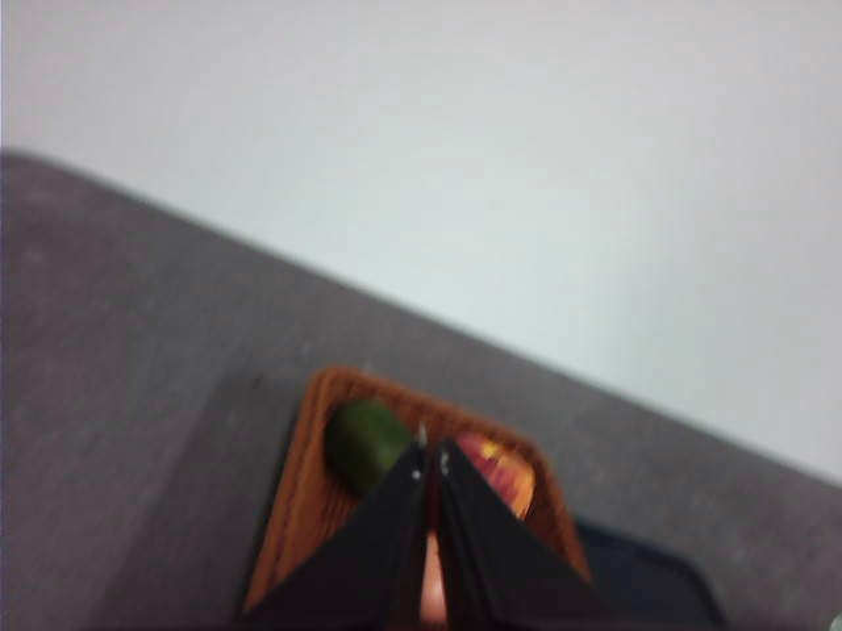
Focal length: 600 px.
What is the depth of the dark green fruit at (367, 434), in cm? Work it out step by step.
Real size ≈ 5.8 cm
Edges: (332, 472), (390, 410)
Apparent size = √((390 - 332)² + (472 - 410)²) = 85 px
Depth = focal length · real size / apparent size = 600 · 5.8 / 85 = 40.9 cm
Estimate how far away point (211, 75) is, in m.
0.644
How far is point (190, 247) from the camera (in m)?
0.649
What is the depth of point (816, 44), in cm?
66.1
